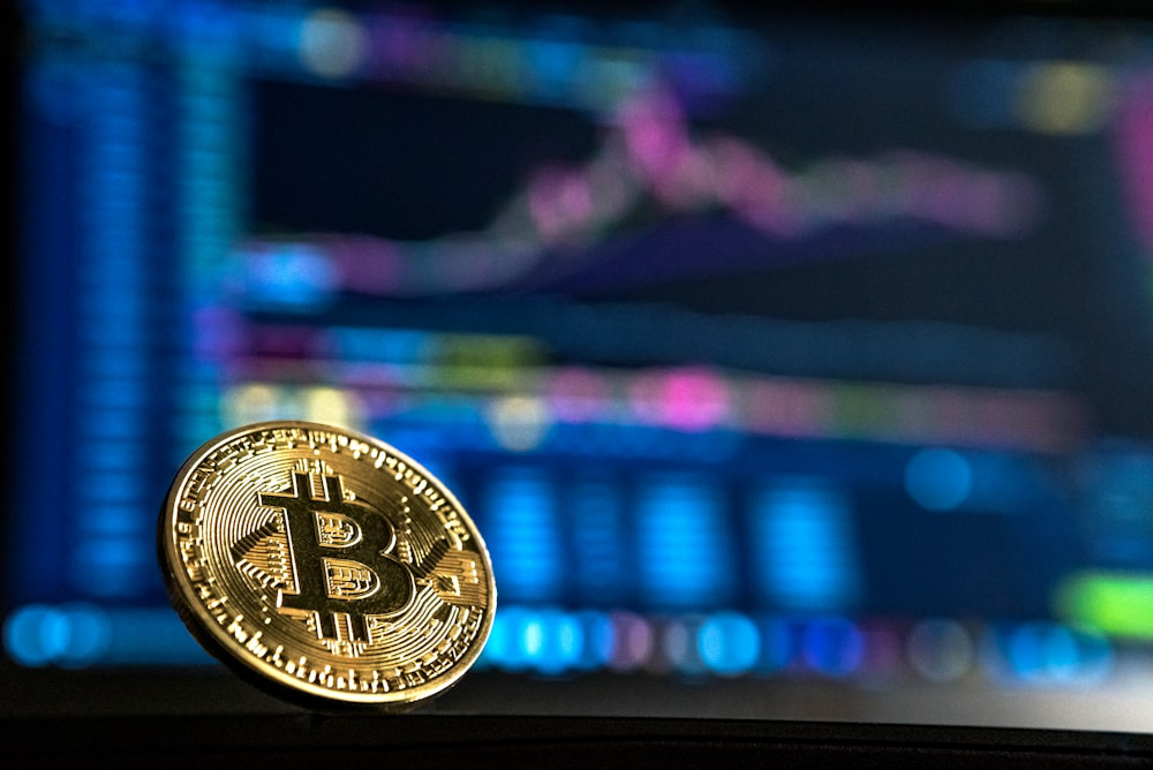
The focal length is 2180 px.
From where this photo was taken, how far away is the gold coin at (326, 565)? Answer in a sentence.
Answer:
The camera is 23.7 centimetres from the gold coin at (326, 565).
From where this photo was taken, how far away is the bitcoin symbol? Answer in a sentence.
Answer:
The camera is 23.8 centimetres from the bitcoin symbol.
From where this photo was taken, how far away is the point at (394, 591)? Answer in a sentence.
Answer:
The camera is 23.9 centimetres from the point at (394, 591).
